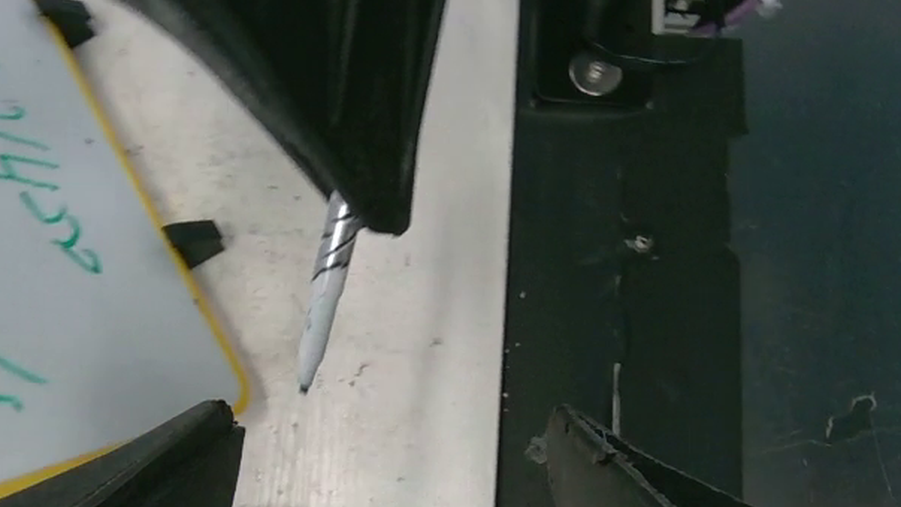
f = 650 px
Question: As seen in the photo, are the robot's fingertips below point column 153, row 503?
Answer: no

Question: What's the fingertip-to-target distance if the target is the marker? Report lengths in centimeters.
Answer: about 6.4 cm

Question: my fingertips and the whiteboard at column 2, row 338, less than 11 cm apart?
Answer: no

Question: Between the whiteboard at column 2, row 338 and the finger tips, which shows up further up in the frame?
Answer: the whiteboard at column 2, row 338

